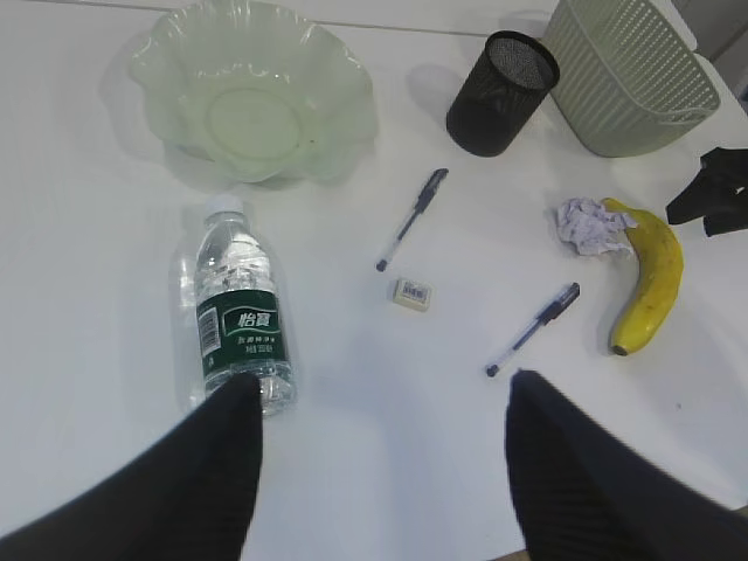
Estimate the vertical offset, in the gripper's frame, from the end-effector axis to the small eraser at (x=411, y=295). Down 13.9 centimetres.
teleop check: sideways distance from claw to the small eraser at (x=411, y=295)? Right 2.8 centimetres.
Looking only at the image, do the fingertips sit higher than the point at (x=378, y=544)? Yes.
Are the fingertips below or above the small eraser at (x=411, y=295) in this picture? Below.
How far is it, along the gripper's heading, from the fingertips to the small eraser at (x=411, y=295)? About 36.4 centimetres.
